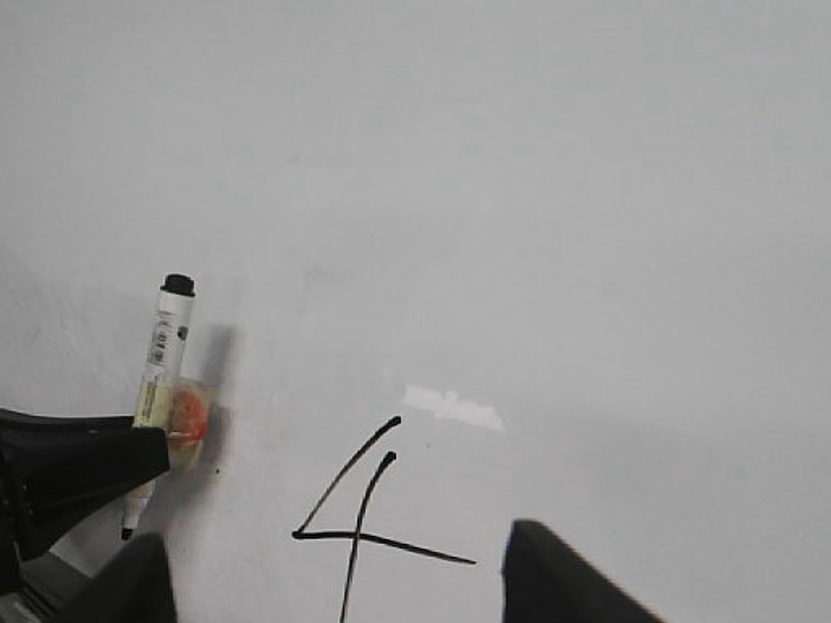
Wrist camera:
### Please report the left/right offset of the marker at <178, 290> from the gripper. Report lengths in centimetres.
6.9 cm left.

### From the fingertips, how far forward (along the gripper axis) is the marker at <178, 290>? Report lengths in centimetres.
Around 25.0 cm.

